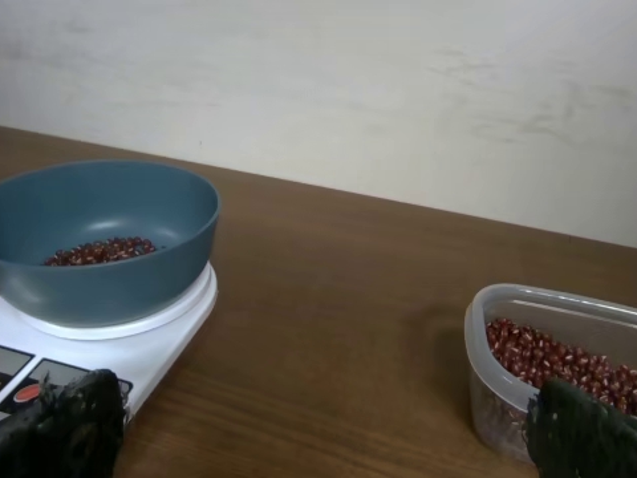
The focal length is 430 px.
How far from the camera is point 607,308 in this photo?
1.007 feet

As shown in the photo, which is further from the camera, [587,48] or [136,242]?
[587,48]

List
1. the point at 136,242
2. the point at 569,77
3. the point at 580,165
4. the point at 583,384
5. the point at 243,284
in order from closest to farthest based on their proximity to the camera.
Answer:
the point at 583,384, the point at 136,242, the point at 243,284, the point at 569,77, the point at 580,165

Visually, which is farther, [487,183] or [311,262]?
[487,183]

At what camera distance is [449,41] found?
0.52 meters

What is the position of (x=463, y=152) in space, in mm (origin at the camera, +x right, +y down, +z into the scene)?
(195, -116, 571)

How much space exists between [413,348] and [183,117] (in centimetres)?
49.0

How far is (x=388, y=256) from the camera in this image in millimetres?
488

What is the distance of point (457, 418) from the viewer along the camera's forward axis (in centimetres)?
30.2

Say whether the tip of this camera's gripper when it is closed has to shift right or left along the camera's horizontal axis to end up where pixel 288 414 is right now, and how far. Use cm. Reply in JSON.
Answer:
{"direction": "left", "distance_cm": 2.3}

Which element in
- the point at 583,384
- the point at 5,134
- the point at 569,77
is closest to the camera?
the point at 583,384

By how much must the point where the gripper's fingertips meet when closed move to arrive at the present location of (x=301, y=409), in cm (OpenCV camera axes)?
(-1.4, 8.3, 20.4)

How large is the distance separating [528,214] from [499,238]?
0.07 metres

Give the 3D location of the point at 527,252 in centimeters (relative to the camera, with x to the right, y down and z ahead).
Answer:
(26.1, 1.7, 52.8)

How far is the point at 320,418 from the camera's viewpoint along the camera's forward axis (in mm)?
293

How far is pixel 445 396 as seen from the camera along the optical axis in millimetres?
318

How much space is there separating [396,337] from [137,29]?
55.1cm

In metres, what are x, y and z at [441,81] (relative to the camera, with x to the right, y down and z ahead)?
(0.156, -0.199, 0.538)

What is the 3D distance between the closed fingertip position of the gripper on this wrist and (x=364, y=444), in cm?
21.0

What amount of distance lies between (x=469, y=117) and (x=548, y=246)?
0.644ft

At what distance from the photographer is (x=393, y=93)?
0.56 m

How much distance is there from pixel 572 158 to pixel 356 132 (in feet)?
0.93

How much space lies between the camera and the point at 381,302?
1.358 feet

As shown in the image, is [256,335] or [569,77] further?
[569,77]

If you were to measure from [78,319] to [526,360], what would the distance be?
0.984 ft

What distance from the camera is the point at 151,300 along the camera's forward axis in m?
0.29

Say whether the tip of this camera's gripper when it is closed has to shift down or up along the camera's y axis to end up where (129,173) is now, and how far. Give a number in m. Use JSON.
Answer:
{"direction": "up", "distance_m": 0.092}
